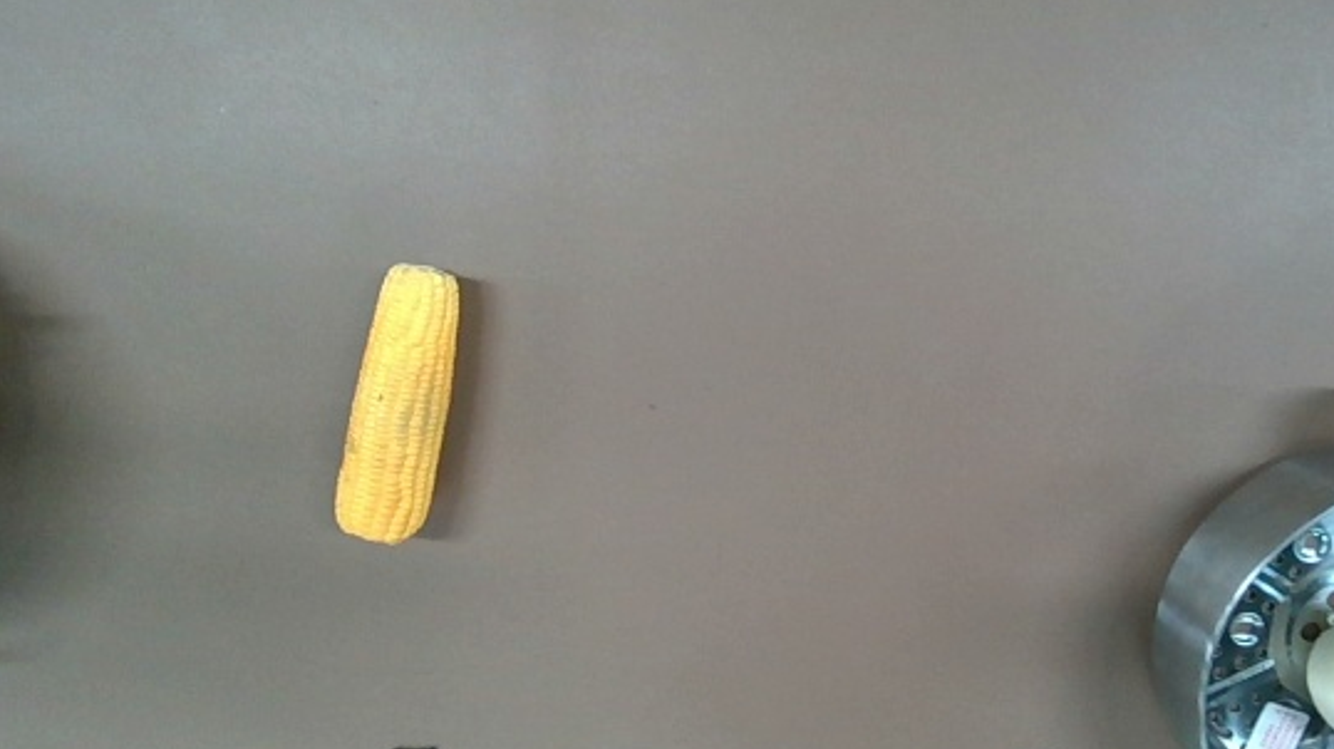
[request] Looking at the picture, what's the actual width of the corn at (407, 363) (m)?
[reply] roughly 0.047m
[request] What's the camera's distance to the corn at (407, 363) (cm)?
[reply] Approximately 50.3cm.
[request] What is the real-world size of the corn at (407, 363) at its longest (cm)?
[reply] It measures roughly 15.1cm.
